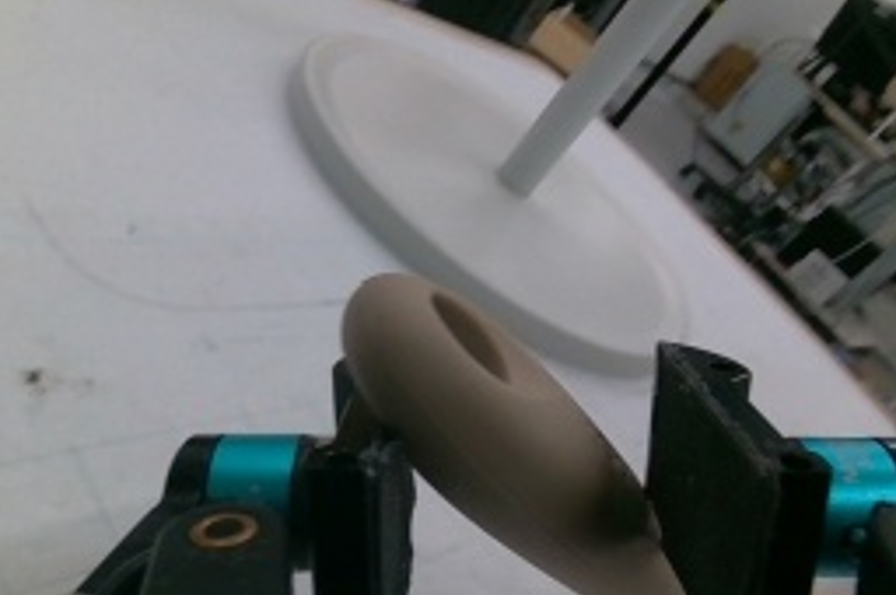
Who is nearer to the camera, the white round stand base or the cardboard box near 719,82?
The white round stand base.
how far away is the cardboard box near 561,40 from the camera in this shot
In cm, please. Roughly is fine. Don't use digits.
Two hundred fifty-six centimetres.
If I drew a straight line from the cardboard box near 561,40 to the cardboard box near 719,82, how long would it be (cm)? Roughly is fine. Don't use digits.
Two hundred fifty centimetres.
